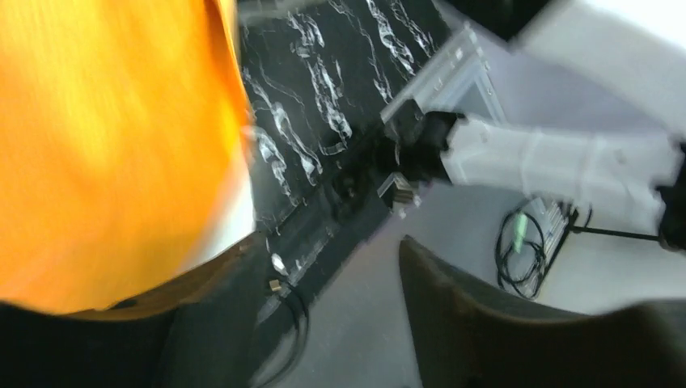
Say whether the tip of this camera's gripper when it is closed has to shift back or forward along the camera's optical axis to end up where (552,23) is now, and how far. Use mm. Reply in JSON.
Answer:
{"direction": "forward", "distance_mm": 49}

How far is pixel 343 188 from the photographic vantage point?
51.1cm

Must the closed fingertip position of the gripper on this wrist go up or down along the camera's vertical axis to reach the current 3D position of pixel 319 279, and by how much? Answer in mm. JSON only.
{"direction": "down", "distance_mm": 100}

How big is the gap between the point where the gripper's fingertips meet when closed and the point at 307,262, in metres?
0.352

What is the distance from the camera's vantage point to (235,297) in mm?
115

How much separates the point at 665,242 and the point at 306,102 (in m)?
0.395

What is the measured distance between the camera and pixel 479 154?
1.241 feet

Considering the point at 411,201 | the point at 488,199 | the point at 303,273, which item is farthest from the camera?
the point at 488,199

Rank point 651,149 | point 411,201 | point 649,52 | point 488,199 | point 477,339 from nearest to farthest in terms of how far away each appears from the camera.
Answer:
point 477,339 < point 649,52 < point 651,149 < point 411,201 < point 488,199

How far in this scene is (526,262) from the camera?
796 mm

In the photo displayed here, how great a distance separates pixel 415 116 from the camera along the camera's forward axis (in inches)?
22.44

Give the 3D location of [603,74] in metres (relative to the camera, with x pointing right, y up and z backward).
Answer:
(0.166, 0.077, -0.215)

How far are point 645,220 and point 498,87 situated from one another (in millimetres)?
448

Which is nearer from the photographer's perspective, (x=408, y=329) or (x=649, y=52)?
(x=649, y=52)

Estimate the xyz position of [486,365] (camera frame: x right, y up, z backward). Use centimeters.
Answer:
(3.0, -3.4, -7.0)

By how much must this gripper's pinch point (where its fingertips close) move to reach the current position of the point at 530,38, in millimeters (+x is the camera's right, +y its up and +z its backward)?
(121, 115, -62)

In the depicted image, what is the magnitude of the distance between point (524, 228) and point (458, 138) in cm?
49.1

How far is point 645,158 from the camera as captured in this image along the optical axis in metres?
0.289

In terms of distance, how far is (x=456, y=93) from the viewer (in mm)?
626

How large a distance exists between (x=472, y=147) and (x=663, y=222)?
17.3 cm

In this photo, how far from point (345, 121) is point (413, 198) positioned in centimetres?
18.3

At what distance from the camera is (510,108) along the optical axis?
0.688 metres

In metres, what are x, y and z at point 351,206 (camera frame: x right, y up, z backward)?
(0.022, -0.013, -0.522)

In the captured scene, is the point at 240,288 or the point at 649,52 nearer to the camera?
the point at 240,288

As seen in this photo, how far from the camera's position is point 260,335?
460 millimetres

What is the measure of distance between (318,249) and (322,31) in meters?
0.299
